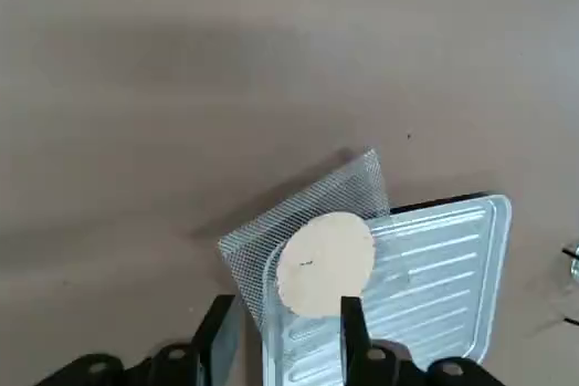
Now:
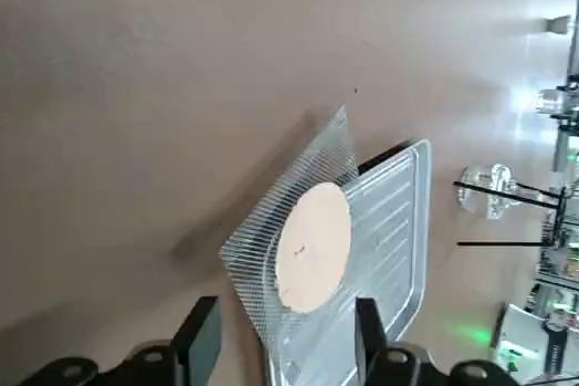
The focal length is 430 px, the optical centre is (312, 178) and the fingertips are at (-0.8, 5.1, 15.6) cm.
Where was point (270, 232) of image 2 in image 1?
[275, 240]
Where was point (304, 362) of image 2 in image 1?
[306, 361]
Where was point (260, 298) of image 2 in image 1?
[259, 291]
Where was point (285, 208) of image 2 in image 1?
[294, 224]
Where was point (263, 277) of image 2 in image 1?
[264, 274]
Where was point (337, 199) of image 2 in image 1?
[356, 229]
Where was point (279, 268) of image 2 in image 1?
[280, 271]
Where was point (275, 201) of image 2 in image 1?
[282, 217]
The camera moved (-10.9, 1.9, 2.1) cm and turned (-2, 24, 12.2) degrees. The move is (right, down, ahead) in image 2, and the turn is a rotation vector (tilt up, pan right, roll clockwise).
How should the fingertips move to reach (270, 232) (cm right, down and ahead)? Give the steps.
Same point in image 1: (275, 240)
Lens distortion: small
Corrected for the turn = (275, 240) rotated by (2, -24, -12.2) degrees = (92, 260)
Shift in x = 92 - 270 = -178 px
Pixels from centre = 92 - 312 = -220 px
Depth = (focal length * move right - pixels from centre * move ahead) / shift = (430 * (-10.9) - (-220) * 2.1) / (-178) = (-4687 - (-462)) / (-178) = -4225 / (-178) = 23.7 cm
Right of the camera = (x - centre x) * depth / focal length = (270 - 312) * 23.7 / 430 = -2.3 cm
Down from the camera = (y - centre y) * depth / focal length = (232 - 178) * 23.7 / 430 = 3.0 cm
Offset = (right, down, depth) - fingertips = (-2.3, 3.0, 23.7) - (-0.8, 5.1, 15.6) = (-1.5, -2.1, 8.1) cm
Between the fingers? no
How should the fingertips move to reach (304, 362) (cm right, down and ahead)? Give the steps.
Same point in image 1: (306, 361)
Lens distortion: small
Corrected for the turn = (306, 361) rotated by (2, -24, -12.2) degrees = (159, 374)
Shift in x = 159 - 304 = -145 px
Pixels from centre = 159 - 312 = -153 px
Depth = (focal length * move right - pixels from centre * move ahead) / shift = (430 * (-10.9) - (-153) * 2.1) / (-145) = (-4687 - (-321.3)) / (-145) = -4365.7 / (-145) = 30.1 cm
Right of the camera = (x - centre x) * depth / focal length = (304 - 312) * 30.1 / 430 = -0.6 cm
Down from the camera = (y - centre y) * depth / focal length = (362 - 178) * 30.1 / 430 = 12.9 cm
Offset = (right, down, depth) - fingertips = (-0.6, 12.9, 30.1) - (-0.8, 5.1, 15.6) = (0.2, 7.8, 14.5) cm
Between the fingers? no
